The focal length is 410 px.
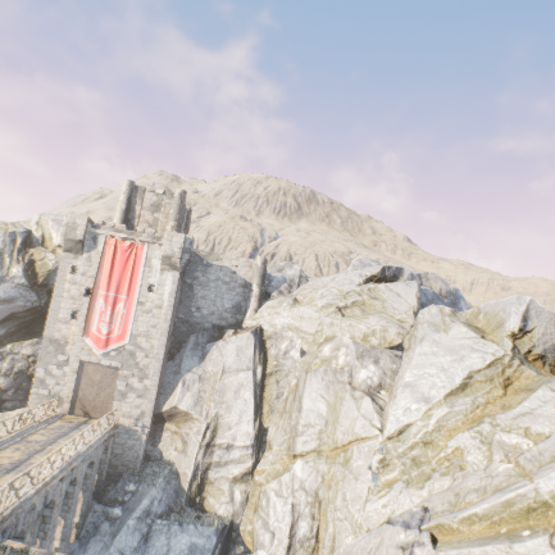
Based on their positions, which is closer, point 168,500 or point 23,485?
point 23,485

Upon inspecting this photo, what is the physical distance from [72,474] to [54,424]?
5.94 meters

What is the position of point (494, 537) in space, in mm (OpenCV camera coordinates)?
(6721, 8144, 13097)

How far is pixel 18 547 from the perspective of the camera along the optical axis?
1288 centimetres

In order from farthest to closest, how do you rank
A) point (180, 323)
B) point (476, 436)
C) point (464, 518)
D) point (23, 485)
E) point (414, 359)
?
point (180, 323) → point (414, 359) → point (476, 436) → point (23, 485) → point (464, 518)

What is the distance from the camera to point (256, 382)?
29629mm

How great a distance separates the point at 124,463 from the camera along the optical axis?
95.7ft

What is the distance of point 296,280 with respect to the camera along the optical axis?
119 feet

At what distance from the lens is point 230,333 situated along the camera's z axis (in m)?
33.0

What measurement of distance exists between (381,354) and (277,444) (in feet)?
28.8

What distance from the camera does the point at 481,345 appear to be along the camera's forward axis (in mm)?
22079

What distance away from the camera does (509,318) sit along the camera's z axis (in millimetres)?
22407

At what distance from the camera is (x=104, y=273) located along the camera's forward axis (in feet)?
100

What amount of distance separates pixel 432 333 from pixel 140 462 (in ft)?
72.2

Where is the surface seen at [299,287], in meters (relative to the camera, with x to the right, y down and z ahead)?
(1.80, 0.95, 35.56)

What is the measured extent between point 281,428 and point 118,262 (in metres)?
17.1

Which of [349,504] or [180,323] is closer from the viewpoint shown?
[349,504]

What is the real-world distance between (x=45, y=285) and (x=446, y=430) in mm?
29858

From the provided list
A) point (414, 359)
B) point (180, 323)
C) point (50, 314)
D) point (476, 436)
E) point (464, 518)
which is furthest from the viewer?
point (180, 323)

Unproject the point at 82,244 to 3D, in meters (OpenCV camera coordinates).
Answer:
(-14.85, -2.48, 30.41)

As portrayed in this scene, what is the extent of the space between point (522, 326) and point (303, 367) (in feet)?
44.7

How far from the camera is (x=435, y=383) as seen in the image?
21517mm

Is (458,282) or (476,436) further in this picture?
(458,282)
